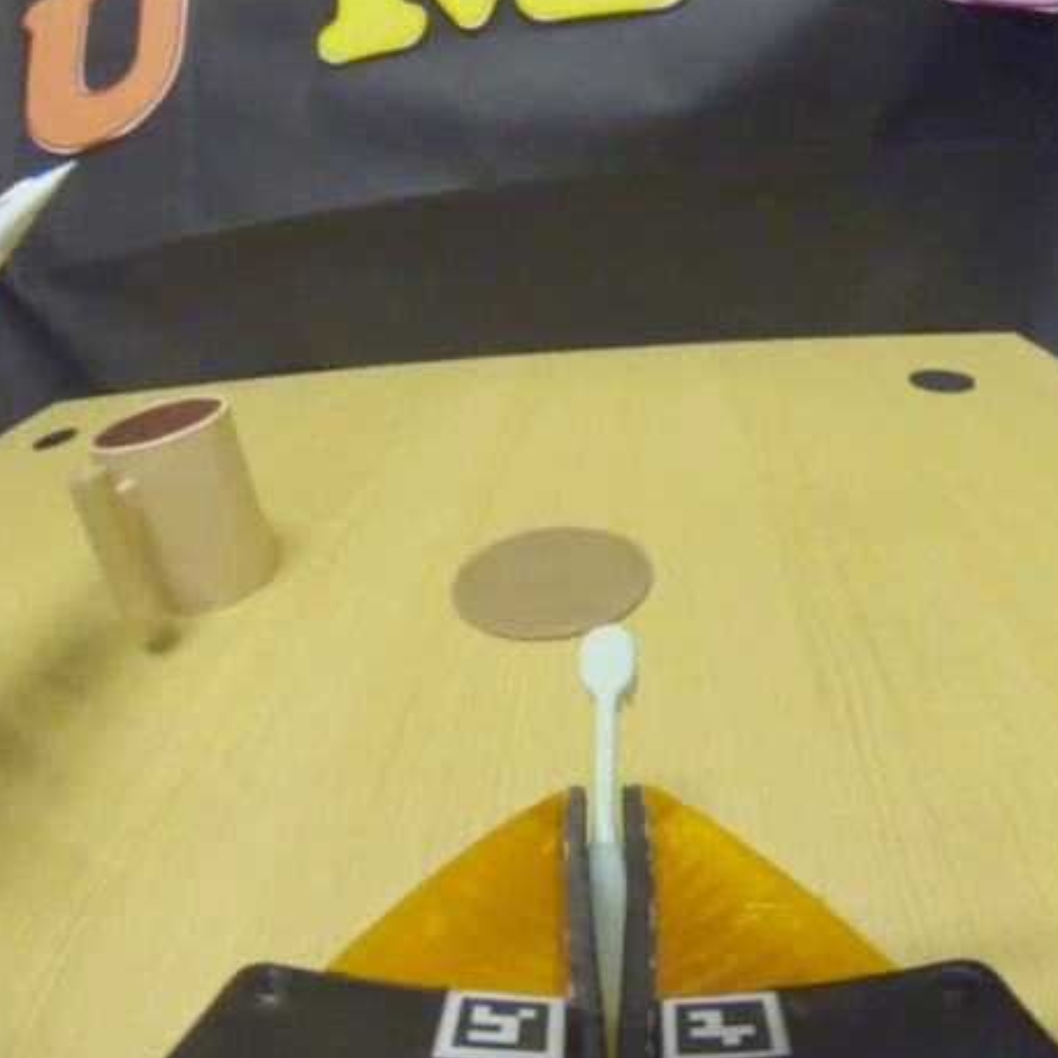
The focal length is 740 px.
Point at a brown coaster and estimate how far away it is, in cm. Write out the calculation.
Pixel: (551, 583)
Opposite edges: (452, 593), (651, 573)
Size in pixels = √((651 − 452)² + (593 − 573)²) = 200 px
Real size ≈ 9.2 cm
Distance = focal length × real size ÷ size in pixels = 740 × 9.2 ÷ 200 = 34.0 cm
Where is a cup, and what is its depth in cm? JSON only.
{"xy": [179, 537], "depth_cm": 30.7}
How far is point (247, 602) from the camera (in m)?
0.332
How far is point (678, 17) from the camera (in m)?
0.528
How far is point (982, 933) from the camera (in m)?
0.144
